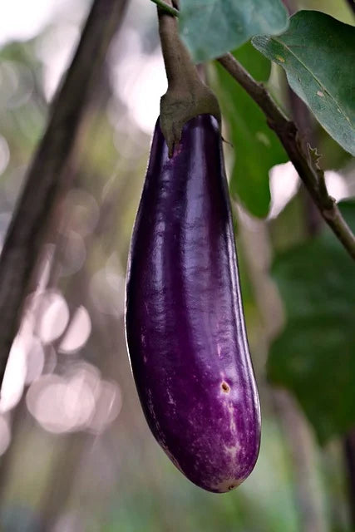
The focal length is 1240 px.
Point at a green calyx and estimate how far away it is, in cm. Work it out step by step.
Position in the image: (181, 86)
Edge pixels: (168, 14), (171, 155)
Span in pixels = √((171 − 168)² + (155 − 14)²) = 141 px
Real span ≈ 6.4 cm
Distance = focal length × real span / span in pixels = 1240 × 6.4 / 141 = 56.3 cm
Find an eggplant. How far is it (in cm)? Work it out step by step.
Position in the image: (192, 313)
Edge pixels: (185, 124), (209, 490)
Span in pixels = √((209 − 185)² + (490 − 124)²) = 367 px
Real span ≈ 15.3 cm
Distance = focal length × real span / span in pixels = 1240 × 15.3 / 367 = 51.7 cm
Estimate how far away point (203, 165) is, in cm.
54.4
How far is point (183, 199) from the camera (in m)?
0.533
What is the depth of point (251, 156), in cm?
79.0
